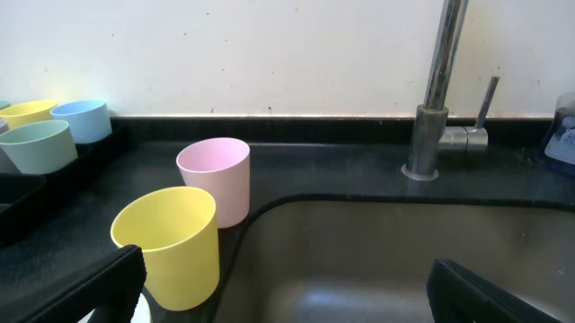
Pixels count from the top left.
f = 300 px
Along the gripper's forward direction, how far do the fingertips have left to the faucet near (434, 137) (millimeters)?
271 millimeters
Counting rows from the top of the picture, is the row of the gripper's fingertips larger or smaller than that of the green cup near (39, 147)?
larger
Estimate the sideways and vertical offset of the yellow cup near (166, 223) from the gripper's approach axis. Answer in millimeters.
left by 108 millimeters and down by 93 millimeters
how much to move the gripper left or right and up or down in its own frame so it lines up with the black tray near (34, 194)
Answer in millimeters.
left by 294 millimeters and down by 113 millimeters
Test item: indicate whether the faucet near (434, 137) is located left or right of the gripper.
right
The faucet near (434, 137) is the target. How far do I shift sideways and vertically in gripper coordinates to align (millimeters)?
right by 179 millimeters and down by 67 millimeters
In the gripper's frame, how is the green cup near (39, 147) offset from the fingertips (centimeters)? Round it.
left by 31 centimeters, down by 7 centimeters and forward by 25 centimeters
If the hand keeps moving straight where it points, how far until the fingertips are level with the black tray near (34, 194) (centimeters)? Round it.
20 centimeters
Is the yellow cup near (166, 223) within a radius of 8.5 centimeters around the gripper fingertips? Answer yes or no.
no
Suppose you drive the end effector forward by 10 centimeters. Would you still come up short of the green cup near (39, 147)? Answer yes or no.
yes
